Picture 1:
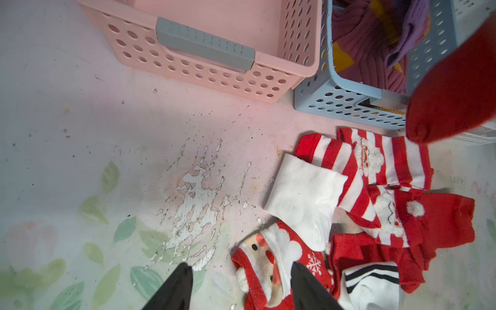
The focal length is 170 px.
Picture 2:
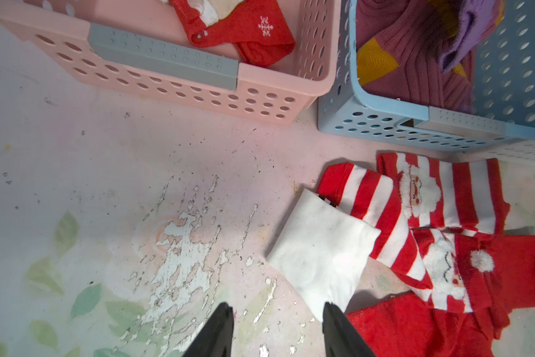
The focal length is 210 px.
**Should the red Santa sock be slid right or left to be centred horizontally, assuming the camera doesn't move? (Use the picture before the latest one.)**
left

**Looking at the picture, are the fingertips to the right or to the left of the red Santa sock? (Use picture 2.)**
left

